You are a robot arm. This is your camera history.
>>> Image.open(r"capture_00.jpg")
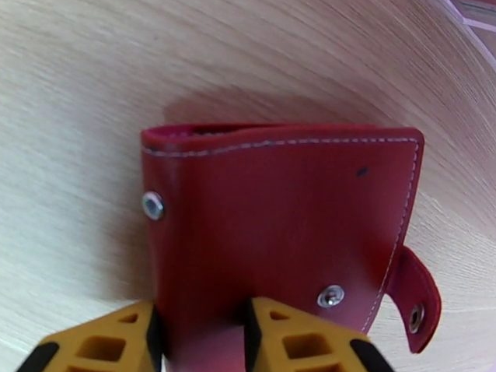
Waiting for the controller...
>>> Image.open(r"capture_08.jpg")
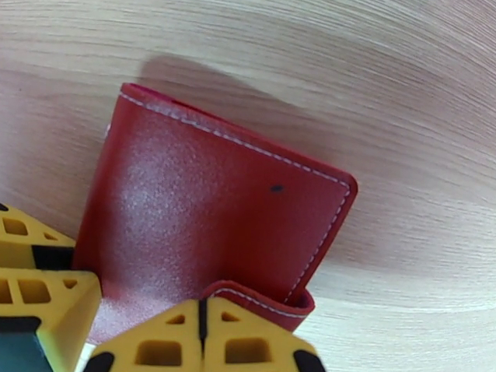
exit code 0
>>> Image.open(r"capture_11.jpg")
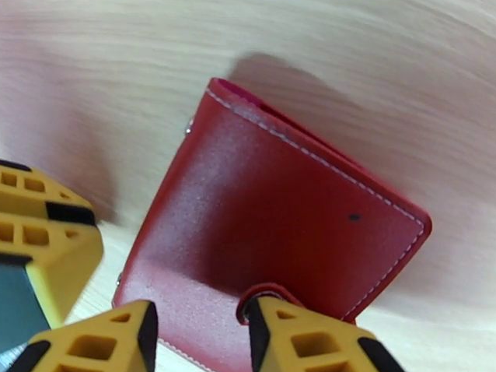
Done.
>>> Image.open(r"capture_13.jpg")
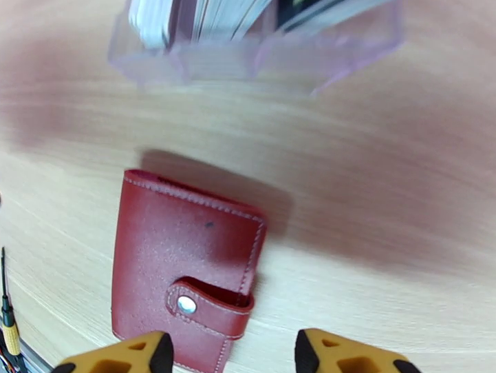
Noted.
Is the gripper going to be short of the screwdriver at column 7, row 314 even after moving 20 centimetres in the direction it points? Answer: No.
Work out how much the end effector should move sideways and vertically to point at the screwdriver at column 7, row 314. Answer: Left by 26.2 centimetres, down by 14.1 centimetres.
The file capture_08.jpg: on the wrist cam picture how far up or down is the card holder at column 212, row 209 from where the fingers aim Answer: Up by 2.7 centimetres.
